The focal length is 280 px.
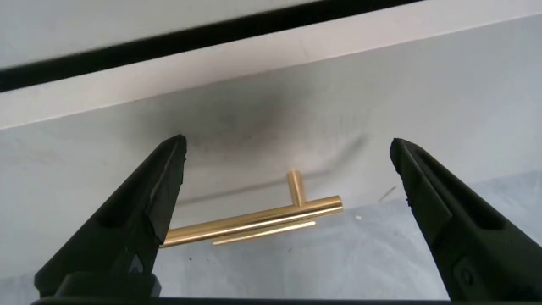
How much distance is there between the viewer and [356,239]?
0.59 meters

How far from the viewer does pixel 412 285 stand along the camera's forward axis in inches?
21.50

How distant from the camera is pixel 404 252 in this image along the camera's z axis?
1.864ft

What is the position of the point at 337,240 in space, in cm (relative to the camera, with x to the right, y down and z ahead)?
(15.0, 19.5, 59.8)

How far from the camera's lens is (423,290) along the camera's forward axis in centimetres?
53.2

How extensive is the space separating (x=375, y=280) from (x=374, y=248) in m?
0.06

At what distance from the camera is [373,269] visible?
1.858 feet

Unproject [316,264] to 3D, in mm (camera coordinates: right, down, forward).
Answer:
(103, 246, 593)

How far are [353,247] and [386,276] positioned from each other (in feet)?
0.27

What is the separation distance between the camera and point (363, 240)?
589 mm

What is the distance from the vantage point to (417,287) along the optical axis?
0.54m

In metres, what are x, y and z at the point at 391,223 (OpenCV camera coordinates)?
(0.266, 0.157, 0.592)

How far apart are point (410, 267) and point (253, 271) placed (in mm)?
325

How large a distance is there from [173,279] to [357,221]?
423 mm

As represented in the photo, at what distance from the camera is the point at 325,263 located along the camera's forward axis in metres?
0.59

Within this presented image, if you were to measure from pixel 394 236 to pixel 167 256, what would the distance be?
1.643 feet

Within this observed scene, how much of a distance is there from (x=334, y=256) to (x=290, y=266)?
98 millimetres

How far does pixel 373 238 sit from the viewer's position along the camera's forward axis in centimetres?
58.8
